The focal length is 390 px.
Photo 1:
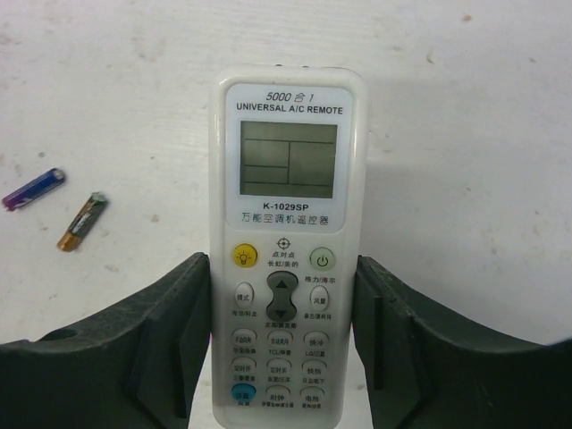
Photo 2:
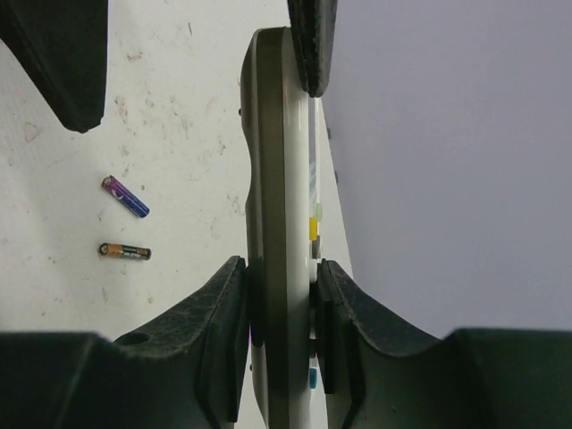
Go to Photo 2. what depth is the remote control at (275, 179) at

4.3 inches

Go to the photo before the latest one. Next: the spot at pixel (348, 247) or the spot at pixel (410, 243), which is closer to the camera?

The spot at pixel (348, 247)

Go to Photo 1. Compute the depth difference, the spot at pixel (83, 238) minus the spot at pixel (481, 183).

1.6 inches

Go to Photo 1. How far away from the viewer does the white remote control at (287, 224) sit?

4.8 inches

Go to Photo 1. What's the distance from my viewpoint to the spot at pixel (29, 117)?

10.4 inches

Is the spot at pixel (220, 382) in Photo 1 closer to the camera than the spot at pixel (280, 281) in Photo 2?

No

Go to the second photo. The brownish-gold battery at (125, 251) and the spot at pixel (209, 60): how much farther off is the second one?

5.1 inches

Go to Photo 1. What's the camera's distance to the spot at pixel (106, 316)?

3.3 inches

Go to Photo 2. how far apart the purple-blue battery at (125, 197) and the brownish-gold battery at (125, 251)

1.6 inches

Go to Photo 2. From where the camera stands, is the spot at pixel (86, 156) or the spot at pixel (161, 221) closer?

The spot at pixel (86, 156)

